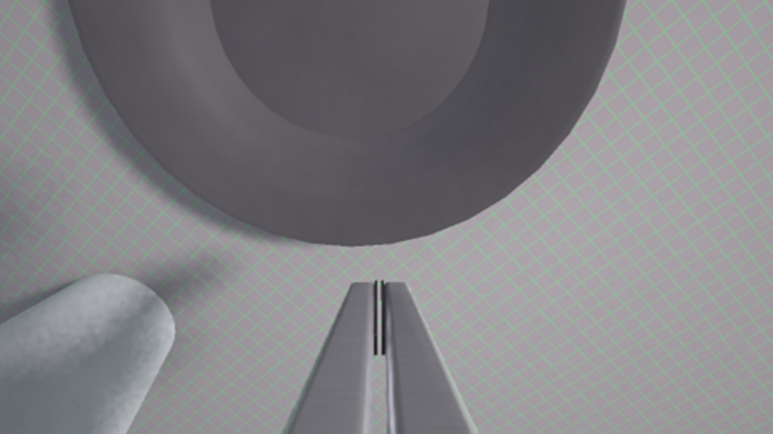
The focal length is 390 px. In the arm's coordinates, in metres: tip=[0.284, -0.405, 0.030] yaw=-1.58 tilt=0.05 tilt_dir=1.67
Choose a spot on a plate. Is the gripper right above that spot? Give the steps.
Plate: at (347, 27)
Spot straight below the gripper: (385, 204)
Gap right in the picture ≈ -0.016 m
Gap up in the picture ≈ 0.070 m
Picture right, in the arm's axes = (cos(yaw), sin(yaw)) = (cos(-1.58), sin(-1.58)) = (-0.009, -1.000)
Picture up, in the arm's axes = (-sin(yaw), cos(yaw)) = (1.000, -0.009)
Move = gap right × picture right + gap up × picture up = -0.016 × (-0.009, -1.000) + 0.070 × (1.000, -0.009) = (0.070, 0.015) m
Goal = tip + move = (0.284, -0.405) + (0.070, 0.015) = (0.354, -0.390) m
Length of the move = √(0.070² + 0.015²) = 0.072 m
Lined up (within 0.02 m)? 0.072 ≥ 0.02, so no
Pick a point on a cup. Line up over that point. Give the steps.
Cup: at (68, 377)
Spot straight below the gripper: (385, 204)
Gap right in the picture ≈ -0.116 m
Gap up in the picture ≈ -0.053 m
Picture right, in the arm's axes = (cos(yaw), sin(yaw)) = (cos(-1.58), sin(-1.58)) = (-0.009, -1.000)
Picture up, in the arm's axes = (-sin(yaw), cos(yaw)) = (1.000, -0.009)
Move = gap right × picture right + gap up × picture up = -0.116 × (-0.009, -1.000) + (-0.053) × (1.000, -0.009) = (-0.052, 0.116) m
Goal = tip + move = (0.284, -0.405) + (-0.052, 0.116) = (0.232, -0.289) m
Length of the move = √((-0.052)² + 0.116²) = 0.127 m
Lined up before moving (within 0.02 m)? 0.127 ≥ 0.02, so no
